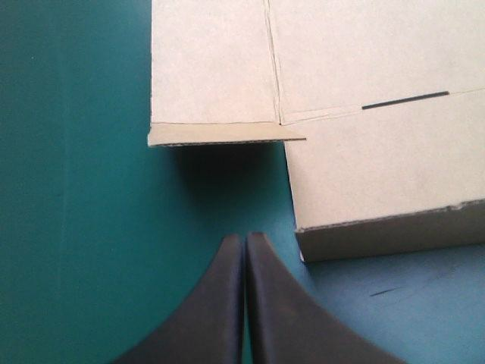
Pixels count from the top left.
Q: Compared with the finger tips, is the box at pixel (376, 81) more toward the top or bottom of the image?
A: top
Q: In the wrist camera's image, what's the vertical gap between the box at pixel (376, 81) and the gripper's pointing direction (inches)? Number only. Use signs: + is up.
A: 1.2
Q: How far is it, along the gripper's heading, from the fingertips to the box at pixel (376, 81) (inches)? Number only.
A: 7.1
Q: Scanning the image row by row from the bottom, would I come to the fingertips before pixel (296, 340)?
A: no
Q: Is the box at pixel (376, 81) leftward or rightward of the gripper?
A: right
